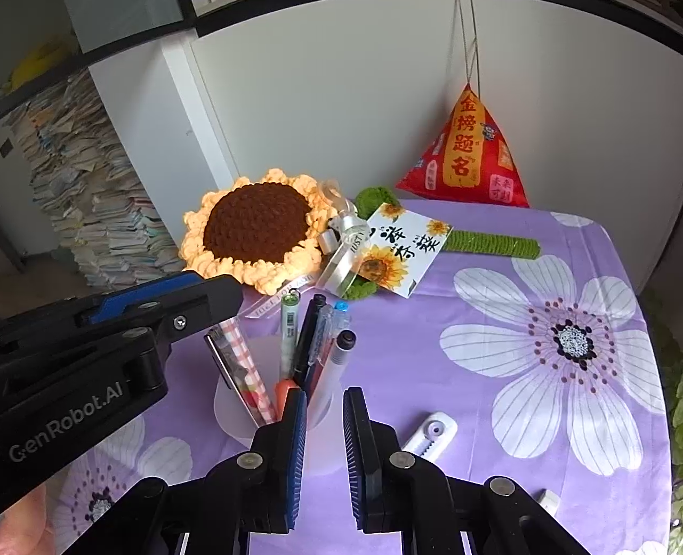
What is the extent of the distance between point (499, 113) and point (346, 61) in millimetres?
282

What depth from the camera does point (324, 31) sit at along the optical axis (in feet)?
1.490

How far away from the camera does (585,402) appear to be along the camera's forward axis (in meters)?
0.208

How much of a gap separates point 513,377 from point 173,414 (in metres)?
0.312

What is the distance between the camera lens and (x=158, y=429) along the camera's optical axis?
0.253m

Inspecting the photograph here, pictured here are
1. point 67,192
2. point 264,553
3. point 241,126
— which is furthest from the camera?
point 67,192

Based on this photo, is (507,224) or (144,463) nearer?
(144,463)

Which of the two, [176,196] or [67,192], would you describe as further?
[67,192]

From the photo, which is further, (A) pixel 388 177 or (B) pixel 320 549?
(A) pixel 388 177

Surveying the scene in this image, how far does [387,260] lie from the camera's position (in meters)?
0.326

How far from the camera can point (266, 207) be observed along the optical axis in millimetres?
348

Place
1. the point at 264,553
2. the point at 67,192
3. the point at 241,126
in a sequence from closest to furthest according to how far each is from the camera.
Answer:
the point at 264,553, the point at 241,126, the point at 67,192

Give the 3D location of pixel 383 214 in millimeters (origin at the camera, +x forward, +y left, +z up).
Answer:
(371, -48, 72)

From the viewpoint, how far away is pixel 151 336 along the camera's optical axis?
74mm

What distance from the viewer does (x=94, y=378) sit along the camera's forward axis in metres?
0.054

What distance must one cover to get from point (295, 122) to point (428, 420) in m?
0.582

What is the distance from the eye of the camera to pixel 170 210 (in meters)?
0.756

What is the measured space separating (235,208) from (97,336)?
0.291 meters

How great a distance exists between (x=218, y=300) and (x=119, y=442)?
0.845 ft

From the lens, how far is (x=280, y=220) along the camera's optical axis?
348 mm

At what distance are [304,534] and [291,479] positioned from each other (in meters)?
0.171

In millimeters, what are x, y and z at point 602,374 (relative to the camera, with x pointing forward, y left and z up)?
(221, -242, -80)

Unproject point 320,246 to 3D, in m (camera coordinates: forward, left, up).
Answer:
(0.353, 0.023, 0.034)
